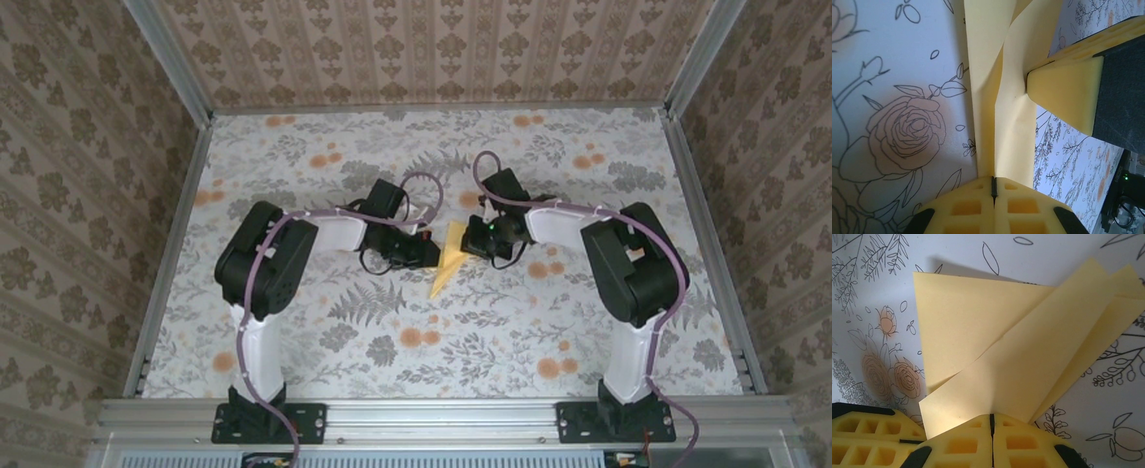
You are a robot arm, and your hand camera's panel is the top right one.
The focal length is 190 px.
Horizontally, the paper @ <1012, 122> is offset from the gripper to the right.
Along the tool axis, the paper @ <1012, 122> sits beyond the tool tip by 2.0 cm.
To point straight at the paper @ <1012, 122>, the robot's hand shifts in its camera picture up.
